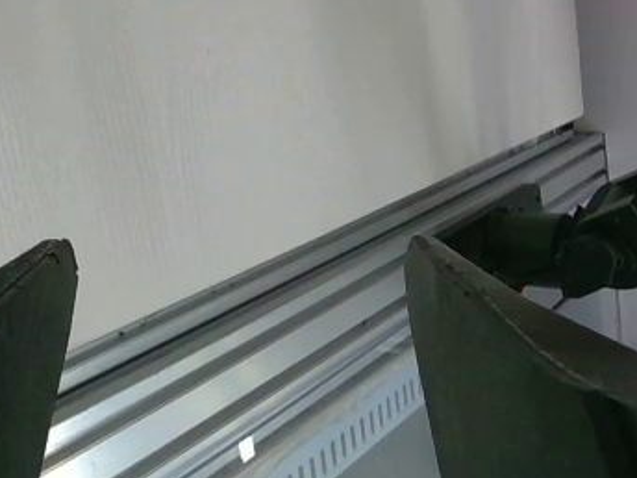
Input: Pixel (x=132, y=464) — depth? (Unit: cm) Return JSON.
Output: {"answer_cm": 36.8}
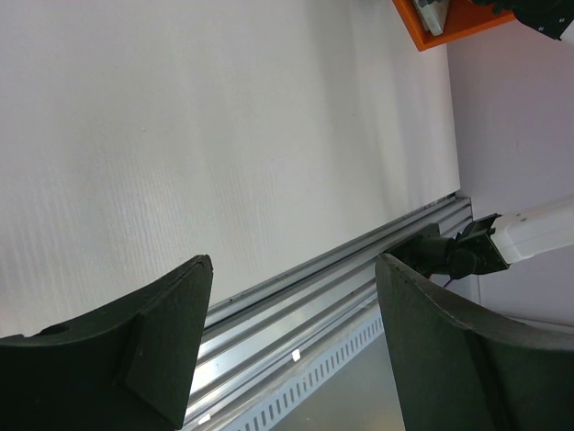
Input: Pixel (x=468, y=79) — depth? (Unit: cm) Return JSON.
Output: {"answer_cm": 76.9}
